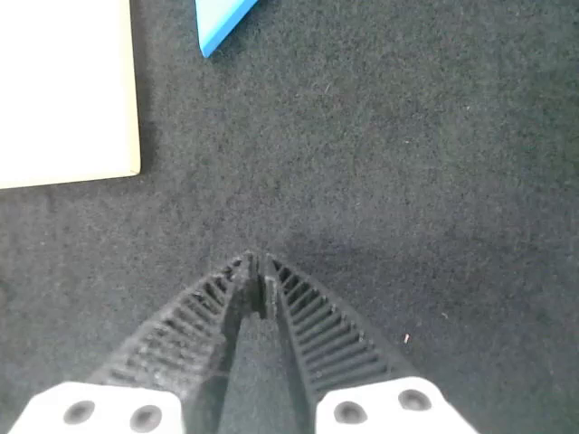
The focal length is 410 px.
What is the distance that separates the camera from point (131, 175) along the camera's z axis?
149 millimetres

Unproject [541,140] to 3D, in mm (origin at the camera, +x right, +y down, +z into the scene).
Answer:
(88, -25, 141)

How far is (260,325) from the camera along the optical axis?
0.469ft

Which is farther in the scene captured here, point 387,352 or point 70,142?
point 70,142

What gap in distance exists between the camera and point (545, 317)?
140 mm

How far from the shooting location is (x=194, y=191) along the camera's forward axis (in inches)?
5.82

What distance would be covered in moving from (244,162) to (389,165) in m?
0.052

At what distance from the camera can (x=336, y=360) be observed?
0.286 feet

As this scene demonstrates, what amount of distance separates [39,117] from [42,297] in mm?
65

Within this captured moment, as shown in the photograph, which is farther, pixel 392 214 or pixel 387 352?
pixel 392 214

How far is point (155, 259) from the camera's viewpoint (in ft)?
0.482

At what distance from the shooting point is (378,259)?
143mm

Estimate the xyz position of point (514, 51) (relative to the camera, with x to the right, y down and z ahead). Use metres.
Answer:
(0.080, -0.056, 0.143)

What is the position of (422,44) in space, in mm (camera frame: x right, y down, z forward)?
(49, -60, 146)

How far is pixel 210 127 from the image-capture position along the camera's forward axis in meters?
0.149

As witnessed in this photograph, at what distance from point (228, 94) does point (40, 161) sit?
72mm

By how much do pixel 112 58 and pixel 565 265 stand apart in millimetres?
175

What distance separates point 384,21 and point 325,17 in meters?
0.021

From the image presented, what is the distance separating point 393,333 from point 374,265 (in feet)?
0.079

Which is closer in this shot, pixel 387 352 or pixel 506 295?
pixel 387 352

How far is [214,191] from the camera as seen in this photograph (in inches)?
5.81
